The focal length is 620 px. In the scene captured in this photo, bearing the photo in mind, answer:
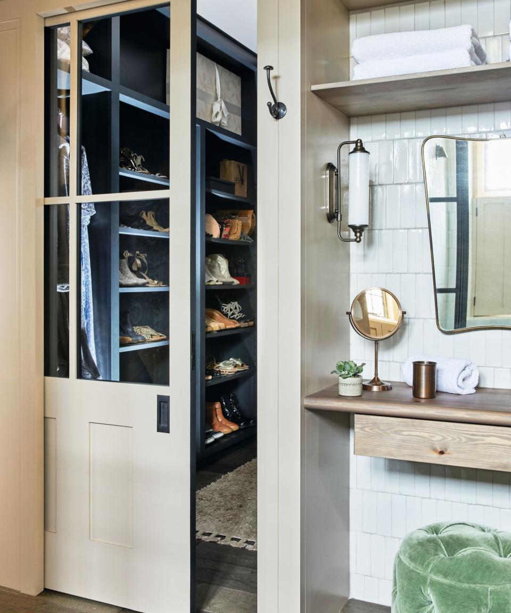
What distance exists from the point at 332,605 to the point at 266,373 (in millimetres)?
948

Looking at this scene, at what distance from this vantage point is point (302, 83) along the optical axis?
1990 mm

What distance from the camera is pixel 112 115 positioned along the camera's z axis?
237 cm

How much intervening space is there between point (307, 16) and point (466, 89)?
22.4 inches

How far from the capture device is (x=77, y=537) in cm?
246

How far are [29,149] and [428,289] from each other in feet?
5.44

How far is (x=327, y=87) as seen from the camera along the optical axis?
2039 mm

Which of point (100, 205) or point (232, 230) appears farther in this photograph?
point (232, 230)

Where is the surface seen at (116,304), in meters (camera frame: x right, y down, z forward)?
(-0.53, -0.01, 2.37)

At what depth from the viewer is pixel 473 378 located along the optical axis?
6.91 ft

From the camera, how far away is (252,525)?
3.31 m

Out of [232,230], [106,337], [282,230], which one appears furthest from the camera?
[232,230]

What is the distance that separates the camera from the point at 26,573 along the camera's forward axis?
2510 millimetres

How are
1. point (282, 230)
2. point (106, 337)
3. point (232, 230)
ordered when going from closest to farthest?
point (282, 230) < point (106, 337) < point (232, 230)

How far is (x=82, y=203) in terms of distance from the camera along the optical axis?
95.3 inches

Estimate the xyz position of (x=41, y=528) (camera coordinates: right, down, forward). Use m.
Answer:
(-0.87, 0.90, 2.51)

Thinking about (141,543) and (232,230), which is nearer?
(141,543)

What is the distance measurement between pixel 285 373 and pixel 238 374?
2757 mm

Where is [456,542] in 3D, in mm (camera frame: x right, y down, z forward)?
(543, 636, 1664)

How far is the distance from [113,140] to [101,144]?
55mm

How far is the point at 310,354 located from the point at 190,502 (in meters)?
0.71

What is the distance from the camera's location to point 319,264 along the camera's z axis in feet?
7.07

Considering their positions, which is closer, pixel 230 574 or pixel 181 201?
pixel 181 201
